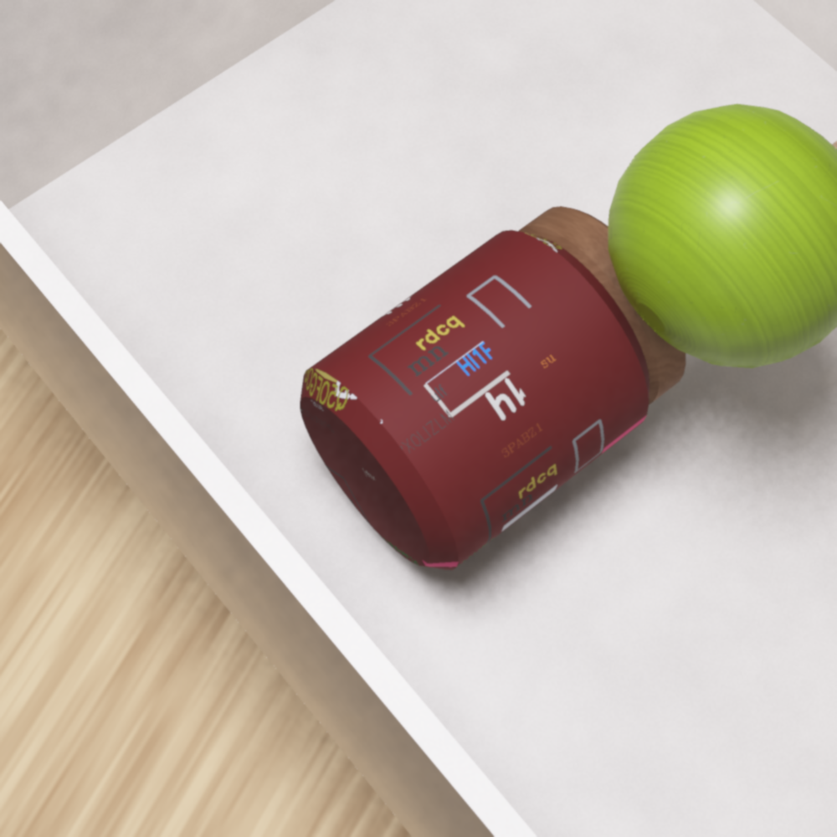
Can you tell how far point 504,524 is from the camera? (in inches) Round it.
About 19 inches.
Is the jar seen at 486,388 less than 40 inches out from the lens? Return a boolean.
True
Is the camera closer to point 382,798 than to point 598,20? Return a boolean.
True
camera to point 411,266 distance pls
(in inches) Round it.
About 22 inches.
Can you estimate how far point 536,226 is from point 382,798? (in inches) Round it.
About 7 inches.
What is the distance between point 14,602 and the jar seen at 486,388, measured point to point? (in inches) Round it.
About 7 inches.
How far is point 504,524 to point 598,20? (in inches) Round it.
About 9 inches.
